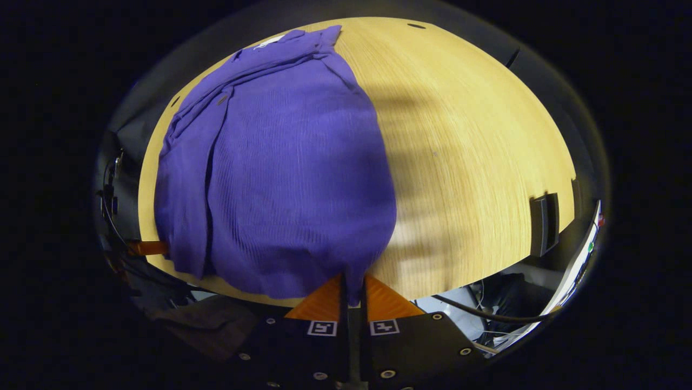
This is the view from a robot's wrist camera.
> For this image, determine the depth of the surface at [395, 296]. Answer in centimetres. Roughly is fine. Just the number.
10
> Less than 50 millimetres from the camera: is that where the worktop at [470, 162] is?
No
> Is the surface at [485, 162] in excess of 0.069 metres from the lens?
Yes
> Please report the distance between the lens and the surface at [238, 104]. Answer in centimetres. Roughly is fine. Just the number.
16
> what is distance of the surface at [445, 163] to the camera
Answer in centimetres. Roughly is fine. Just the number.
13
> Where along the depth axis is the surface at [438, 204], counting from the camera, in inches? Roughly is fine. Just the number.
5
